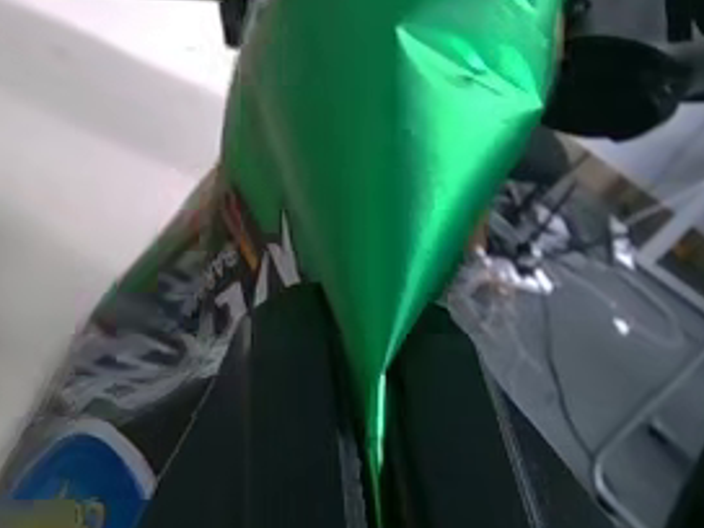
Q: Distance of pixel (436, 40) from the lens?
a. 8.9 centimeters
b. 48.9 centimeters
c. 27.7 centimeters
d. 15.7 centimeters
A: a. 8.9 centimeters
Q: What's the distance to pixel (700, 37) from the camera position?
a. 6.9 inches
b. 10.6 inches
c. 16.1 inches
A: c. 16.1 inches
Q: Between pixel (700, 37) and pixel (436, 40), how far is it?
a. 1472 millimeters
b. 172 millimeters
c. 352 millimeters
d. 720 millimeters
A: c. 352 millimeters
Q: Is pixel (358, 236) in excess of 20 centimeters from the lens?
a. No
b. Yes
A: a. No
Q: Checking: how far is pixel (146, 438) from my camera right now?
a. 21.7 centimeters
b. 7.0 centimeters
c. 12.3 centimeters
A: c. 12.3 centimeters
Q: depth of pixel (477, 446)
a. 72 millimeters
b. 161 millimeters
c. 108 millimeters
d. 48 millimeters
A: a. 72 millimeters
